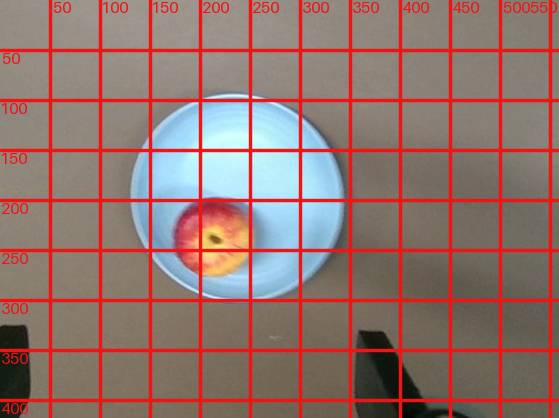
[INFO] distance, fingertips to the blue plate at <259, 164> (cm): 38.0
